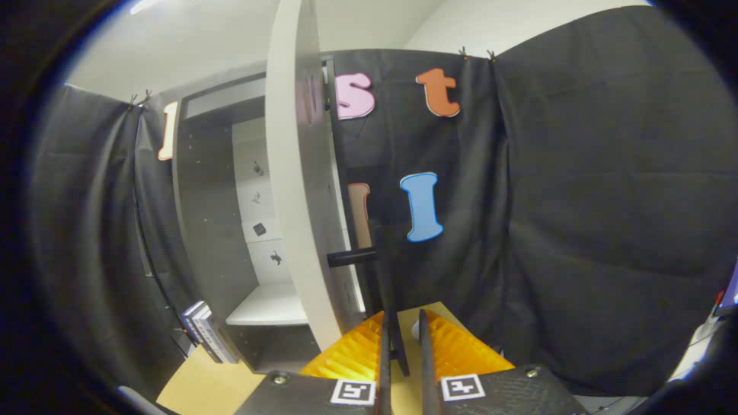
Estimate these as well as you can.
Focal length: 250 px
(1) How much distance separates the camera from the black cloth wall located at (594, 198) (inches)?
Solution: 22.7 inches.
(2) Where along the depth axis is the white shelf located at (266, 307), counting from the camera (inches)?
Solution: 23.3 inches.
(3) How far do you reckon the black cloth wall located at (594, 198) is from the cabinet located at (213, 190) (inches)?
Solution: 46.9 inches.
(4) I'd like to know the distance between pixel (608, 211) and the white shelf located at (266, 307). Give it in inches.
Solution: 42.7 inches.
(5) When you look at this picture and think about how far things are from the camera, which would you say is nearer, pixel (608, 285) or pixel (220, 93)?
Solution: Pixel (220, 93).
(6) Quick one: depth of the cabinet located at (213, 190) (inches)?
Solution: 24.6 inches.
(7) Distance of pixel (238, 81) from the lens (inches)?
Solution: 16.2 inches.
